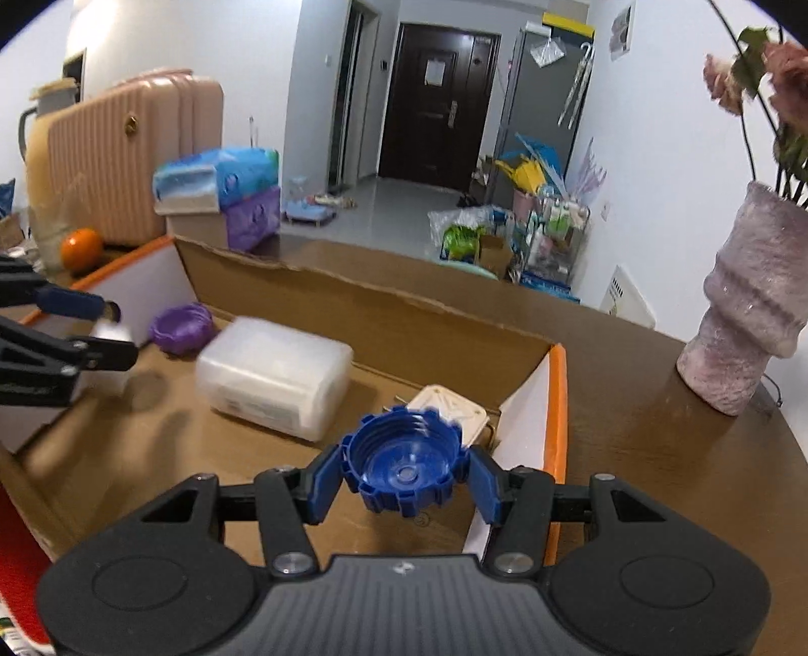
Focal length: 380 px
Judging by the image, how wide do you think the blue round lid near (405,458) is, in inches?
1.7 inches
